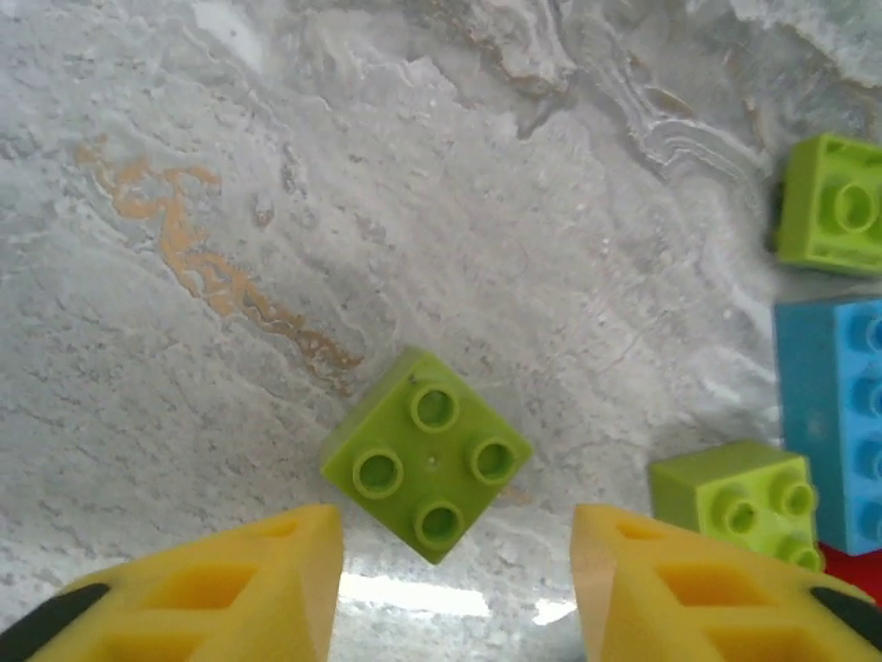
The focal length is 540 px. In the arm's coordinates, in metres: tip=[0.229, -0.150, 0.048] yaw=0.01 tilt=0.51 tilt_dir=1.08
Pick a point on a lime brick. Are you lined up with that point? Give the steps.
Lime brick: pixel (831, 221)
Spot straight below the gripper: (434, 506)
Gap right in the image ≈ 0.107 m
Gap up in the image ≈ 0.063 m
Image right, in the arm's axes = (cos(yaw), sin(yaw)) = (cos(0.01), sin(0.01)) = (1.000, 0.010)
Image up, in the arm's axes = (-sin(yaw), cos(yaw)) = (-0.010, 1.000)
Move = gap right · image right + gap up · image up = 0.107 · (1.000, 0.010) + 0.063 · (-0.010, 1.000) = (0.106, 0.064) m
Goal = tip + move = (0.229, -0.150) + (0.106, 0.064) = (0.335, -0.086) m
Distance to move = √(0.106² + 0.064²) = 0.124 m
Lined up (within 0.02 m)? 0.124 ≥ 0.02, so no
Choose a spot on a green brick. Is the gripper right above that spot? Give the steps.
Green brick: pixel (423, 455)
Spot straight below the gripper: (434, 506)
Gap right in the image ≈ -0.002 m
Gap up in the image ≈ 0.010 m
Image right, in the arm's axes = (cos(yaw), sin(yaw)) = (cos(0.01), sin(0.01)) = (1.000, 0.010)
Image up, in the arm's axes = (-sin(yaw), cos(yaw)) = (-0.010, 1.000)
Move = gap right · image right + gap up · image up = -0.002 · (1.000, 0.010) + 0.010 · (-0.010, 1.000) = (-0.002, 0.010) m
Goal = tip + move = (0.229, -0.150) + (-0.002, 0.010) = (0.227, -0.140) m
Distance to move = √((-0.002)² + 0.010²) = 0.010 m
Lined up (within 0.02 m)? 0.010 < 0.02, so yes
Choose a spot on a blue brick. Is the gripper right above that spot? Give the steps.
Blue brick: pixel (828, 341)
Spot straight below the gripper: (434, 506)
Gap right in the image ≈ 0.100 m
Gap up in the image ≈ 0.032 m
Image right, in the arm's axes = (cos(yaw), sin(yaw)) = (cos(0.01), sin(0.01)) = (1.000, 0.010)
Image up, in the arm's axes = (-sin(yaw), cos(yaw)) = (-0.010, 1.000)
Move = gap right · image right + gap up · image up = 0.100 · (1.000, 0.010) + 0.032 · (-0.010, 1.000) = (0.100, 0.033) m
Goal = tip + move = (0.229, -0.150) + (0.100, 0.033) = (0.329, -0.117) m
Distance to move = √(0.100² + 0.033²) = 0.105 m
Lined up (within 0.02 m)? 0.105 ≥ 0.02, so no
